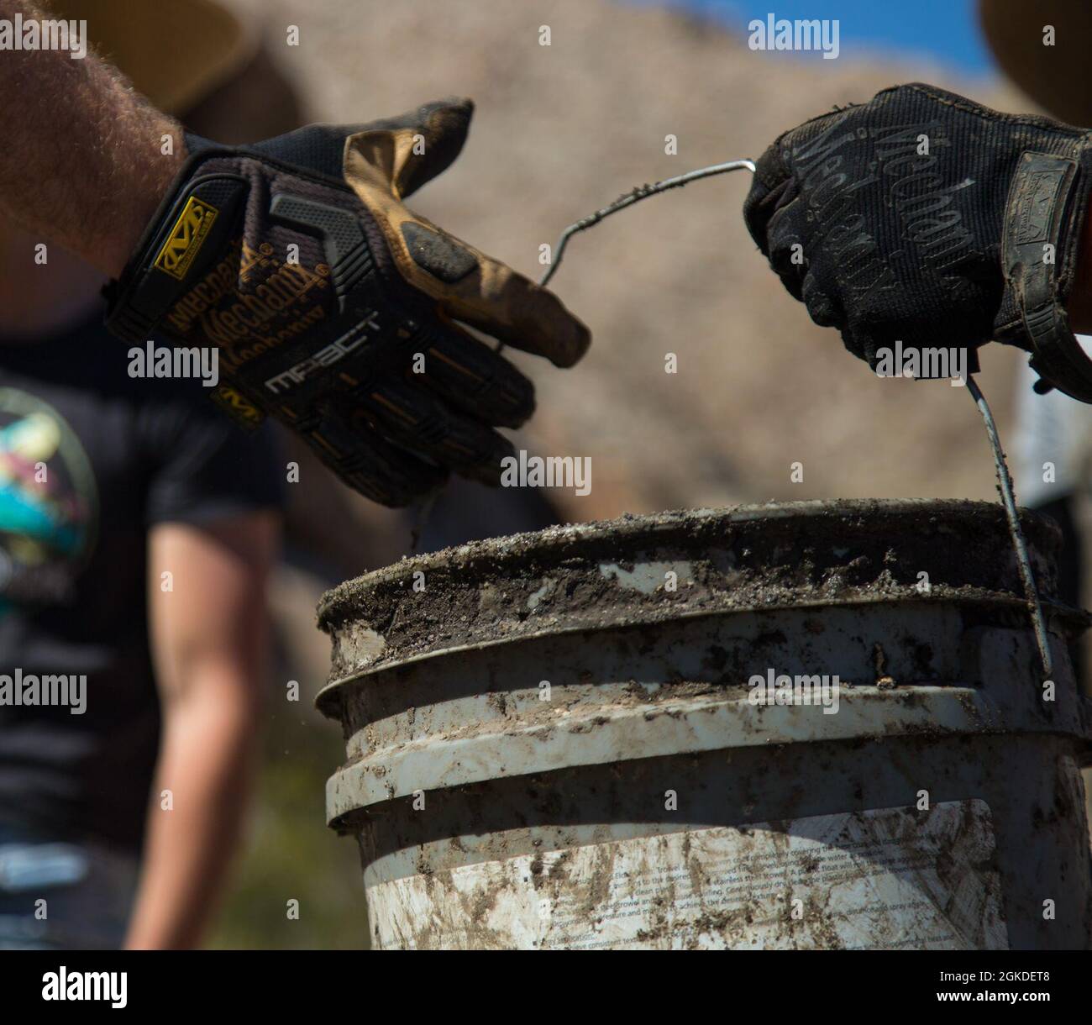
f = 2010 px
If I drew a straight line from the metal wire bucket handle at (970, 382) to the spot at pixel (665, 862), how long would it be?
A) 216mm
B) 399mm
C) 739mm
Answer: A
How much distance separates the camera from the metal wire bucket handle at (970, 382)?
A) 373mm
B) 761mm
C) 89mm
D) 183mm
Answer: B
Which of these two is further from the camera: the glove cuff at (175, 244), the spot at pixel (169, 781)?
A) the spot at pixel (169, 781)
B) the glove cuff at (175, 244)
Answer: A
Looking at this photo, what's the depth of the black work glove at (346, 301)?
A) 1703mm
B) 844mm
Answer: B
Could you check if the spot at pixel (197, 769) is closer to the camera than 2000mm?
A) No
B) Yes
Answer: B
